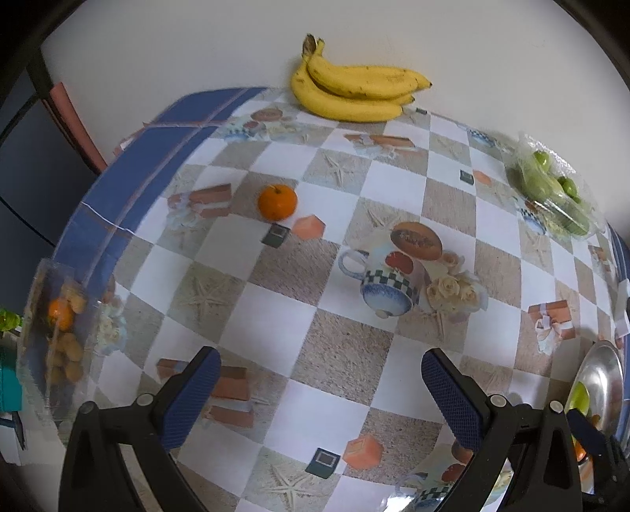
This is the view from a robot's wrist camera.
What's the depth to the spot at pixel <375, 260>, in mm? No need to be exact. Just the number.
212
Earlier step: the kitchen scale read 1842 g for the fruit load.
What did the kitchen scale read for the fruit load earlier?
The kitchen scale read 1842 g.
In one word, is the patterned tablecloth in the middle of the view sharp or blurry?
Sharp
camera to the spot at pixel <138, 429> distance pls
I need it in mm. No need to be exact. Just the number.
46
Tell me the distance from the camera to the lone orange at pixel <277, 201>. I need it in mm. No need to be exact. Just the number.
210
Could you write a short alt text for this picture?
A robot gripper reaches over a table with a checkered cloth, with fruit placed around it.
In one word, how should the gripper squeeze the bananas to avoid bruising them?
Gently
